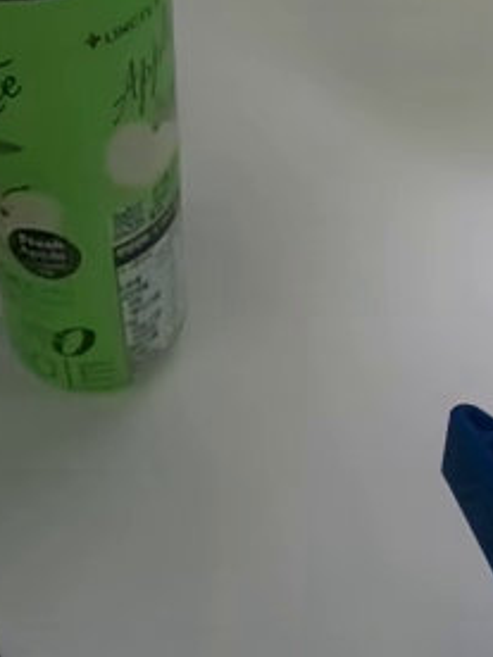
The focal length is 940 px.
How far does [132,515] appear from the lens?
0.969 ft

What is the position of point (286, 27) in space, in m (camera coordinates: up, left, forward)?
(0.144, -0.020, 0.441)

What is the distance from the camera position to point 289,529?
296mm

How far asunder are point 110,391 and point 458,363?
0.117m

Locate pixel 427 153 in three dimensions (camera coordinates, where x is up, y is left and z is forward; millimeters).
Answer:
(72, -74, 391)

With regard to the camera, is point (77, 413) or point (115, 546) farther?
point (77, 413)

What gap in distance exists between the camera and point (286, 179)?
0.381 metres

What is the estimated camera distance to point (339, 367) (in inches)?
12.96

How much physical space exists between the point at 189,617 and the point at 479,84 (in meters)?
0.262

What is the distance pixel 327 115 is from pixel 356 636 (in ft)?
0.706

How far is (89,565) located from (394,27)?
0.942ft

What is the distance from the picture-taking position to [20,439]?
12.16 inches

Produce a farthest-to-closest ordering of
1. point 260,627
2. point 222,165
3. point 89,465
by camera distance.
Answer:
point 222,165 > point 89,465 > point 260,627

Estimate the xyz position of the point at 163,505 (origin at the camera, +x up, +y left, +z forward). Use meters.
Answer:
(-0.053, 0.026, 0.297)

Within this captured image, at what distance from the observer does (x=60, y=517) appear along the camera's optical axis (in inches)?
11.57

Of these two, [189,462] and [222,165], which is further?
[222,165]

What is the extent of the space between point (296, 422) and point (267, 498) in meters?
0.028

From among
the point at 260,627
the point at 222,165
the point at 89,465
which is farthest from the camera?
the point at 222,165

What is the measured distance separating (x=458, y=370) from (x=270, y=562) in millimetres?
94

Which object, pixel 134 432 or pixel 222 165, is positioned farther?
pixel 222 165

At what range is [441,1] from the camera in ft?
1.486

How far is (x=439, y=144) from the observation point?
1.298 ft

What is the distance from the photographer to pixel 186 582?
28.5 cm
